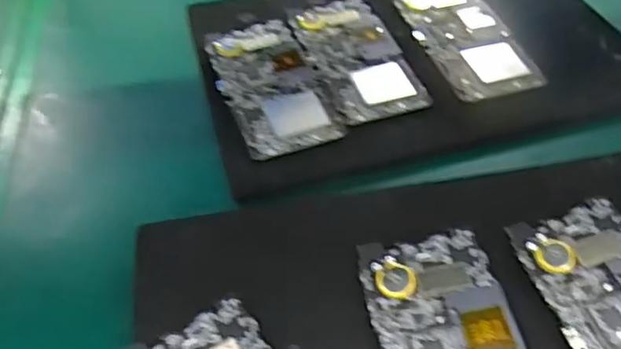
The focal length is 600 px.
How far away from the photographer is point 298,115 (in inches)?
17.31

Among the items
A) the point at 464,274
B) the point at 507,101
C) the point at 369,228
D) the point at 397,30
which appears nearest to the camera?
the point at 464,274

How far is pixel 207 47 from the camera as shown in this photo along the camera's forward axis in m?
0.493

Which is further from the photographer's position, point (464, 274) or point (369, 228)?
point (369, 228)

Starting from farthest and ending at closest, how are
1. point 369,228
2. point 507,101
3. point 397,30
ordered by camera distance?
point 397,30 > point 507,101 > point 369,228

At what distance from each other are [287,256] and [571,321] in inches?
6.36

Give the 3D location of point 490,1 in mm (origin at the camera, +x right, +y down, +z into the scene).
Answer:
(156, -149, 523)

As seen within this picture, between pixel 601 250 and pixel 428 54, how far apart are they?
0.682 ft

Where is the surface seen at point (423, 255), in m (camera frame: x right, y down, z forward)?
(0.065, 0.046, 0.347)

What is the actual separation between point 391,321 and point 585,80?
10.25 inches

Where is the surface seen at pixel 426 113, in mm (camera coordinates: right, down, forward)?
(86, -45, 446)

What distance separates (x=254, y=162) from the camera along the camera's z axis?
0.422 m

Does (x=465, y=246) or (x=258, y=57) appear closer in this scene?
(x=465, y=246)

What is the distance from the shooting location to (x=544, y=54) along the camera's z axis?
47.9 centimetres

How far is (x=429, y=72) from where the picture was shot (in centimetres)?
46.6

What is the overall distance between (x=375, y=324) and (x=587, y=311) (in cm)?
11.4

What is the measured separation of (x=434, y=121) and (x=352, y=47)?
9.8cm

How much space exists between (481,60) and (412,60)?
5.4 cm

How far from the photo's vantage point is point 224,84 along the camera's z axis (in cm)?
46.6

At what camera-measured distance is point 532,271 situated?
34.0 centimetres

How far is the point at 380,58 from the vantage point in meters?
0.479

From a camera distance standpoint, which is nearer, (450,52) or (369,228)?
(369,228)

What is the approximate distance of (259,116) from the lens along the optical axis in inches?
17.40
